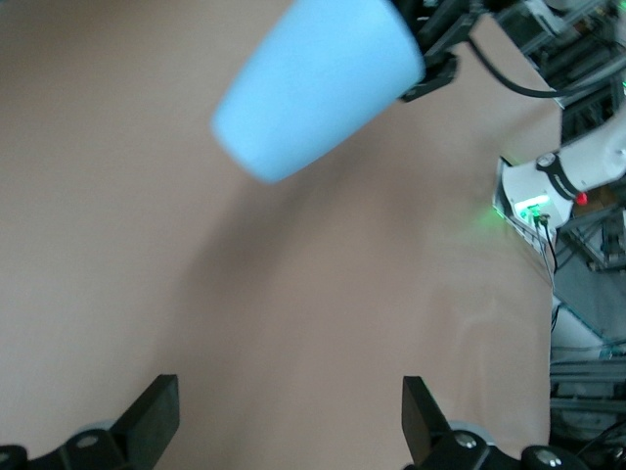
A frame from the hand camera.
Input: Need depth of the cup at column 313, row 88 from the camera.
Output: 24.9 cm
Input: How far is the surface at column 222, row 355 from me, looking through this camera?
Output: 47.2 cm
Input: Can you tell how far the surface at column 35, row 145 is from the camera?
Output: 42.8 cm
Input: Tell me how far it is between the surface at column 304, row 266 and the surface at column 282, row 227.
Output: 6.8 cm
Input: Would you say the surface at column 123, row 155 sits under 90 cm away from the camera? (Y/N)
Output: Y
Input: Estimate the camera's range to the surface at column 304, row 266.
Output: 57.6 cm
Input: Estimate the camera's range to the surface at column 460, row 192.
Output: 86.0 cm
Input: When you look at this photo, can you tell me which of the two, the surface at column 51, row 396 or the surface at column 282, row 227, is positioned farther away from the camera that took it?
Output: the surface at column 282, row 227
